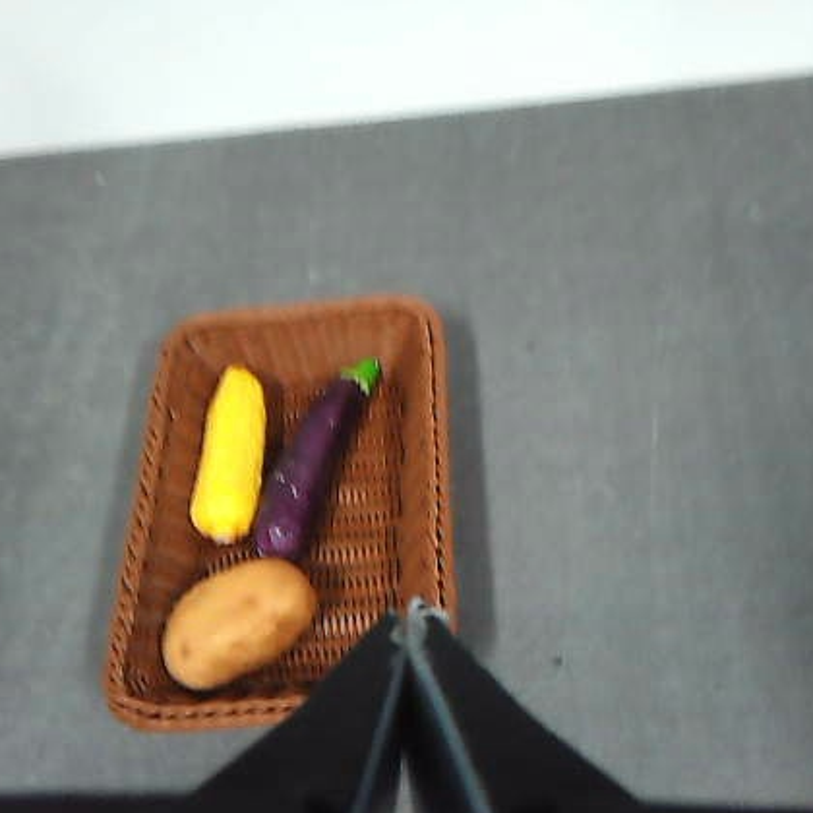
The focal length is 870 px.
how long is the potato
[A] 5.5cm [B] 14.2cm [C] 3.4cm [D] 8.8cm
D
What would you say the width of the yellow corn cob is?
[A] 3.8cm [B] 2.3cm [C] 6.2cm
A
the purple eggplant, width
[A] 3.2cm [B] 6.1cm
A
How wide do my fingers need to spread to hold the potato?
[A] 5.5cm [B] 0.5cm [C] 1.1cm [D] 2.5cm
A
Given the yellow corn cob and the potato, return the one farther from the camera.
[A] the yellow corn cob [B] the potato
A
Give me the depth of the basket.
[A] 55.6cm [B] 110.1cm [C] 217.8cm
A
